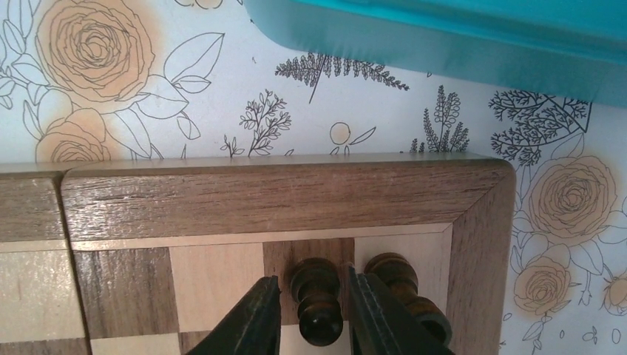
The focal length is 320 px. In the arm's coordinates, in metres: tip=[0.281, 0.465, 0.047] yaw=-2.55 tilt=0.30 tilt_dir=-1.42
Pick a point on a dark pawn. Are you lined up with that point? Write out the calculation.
Dark pawn: at (316, 296)
Going straight down, the gripper lands at: (321, 293)
Error right in the picture ≈ -0.002 m
Error up in the picture ≈ 0.003 m
Picture right, in the arm's axes = (cos(yaw), sin(yaw)) = (cos(-2.55), sin(-2.55)) = (-0.830, -0.558)
Picture up, in the arm's axes = (-sin(yaw), cos(yaw)) = (0.558, -0.830)
Move = error right * picture right + error up * picture up = -0.002 * (-0.830, -0.558) + 0.003 * (0.558, -0.830) = (0.003, -0.001) m
Target = tip + move = (0.281, 0.465) + (0.003, -0.001) = (0.284, 0.464) m
Length of the move = sqrt(0.003^2 + (-0.001)^2) = 0.003 m
Lined up (within 0.02 m)? 0.003 < 0.02, so yes
